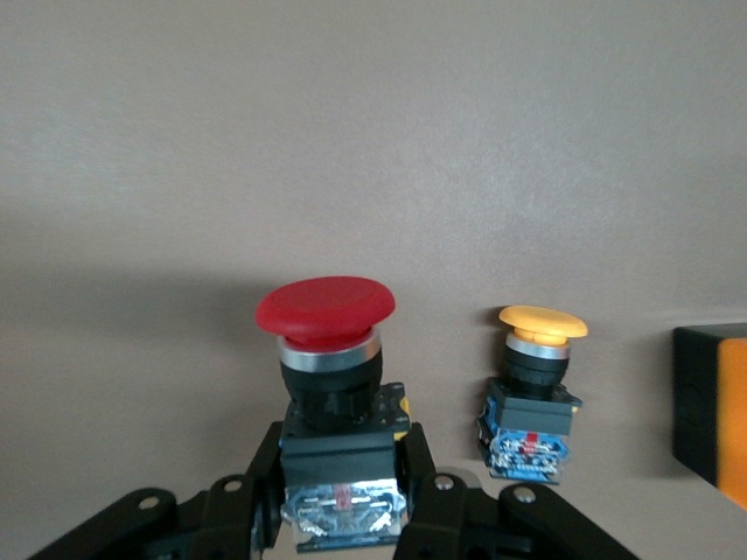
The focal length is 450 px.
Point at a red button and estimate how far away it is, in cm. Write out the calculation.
Location: (327, 309)
Opposite edges: (256, 319), (393, 310)
Size in the image = √((393 - 256)² + (319 - 310)²) = 137 px
Real size ≈ 3.8 cm
Distance from the camera = focal length · real size / size in the image = 450 · 3.8 / 137 = 12.5 cm
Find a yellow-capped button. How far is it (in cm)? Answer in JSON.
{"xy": [539, 338], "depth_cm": 19.3}
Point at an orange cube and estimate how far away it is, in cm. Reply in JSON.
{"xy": [730, 397], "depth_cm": 18.6}
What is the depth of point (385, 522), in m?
0.130
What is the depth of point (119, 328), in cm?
22.1
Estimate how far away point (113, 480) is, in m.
0.227
